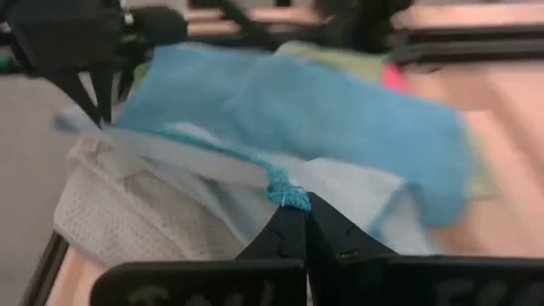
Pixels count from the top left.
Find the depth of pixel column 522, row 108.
~388 mm
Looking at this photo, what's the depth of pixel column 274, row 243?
~65 mm
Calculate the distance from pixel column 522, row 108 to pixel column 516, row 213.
~186 mm
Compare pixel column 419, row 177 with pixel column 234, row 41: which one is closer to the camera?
Pixel column 419, row 177
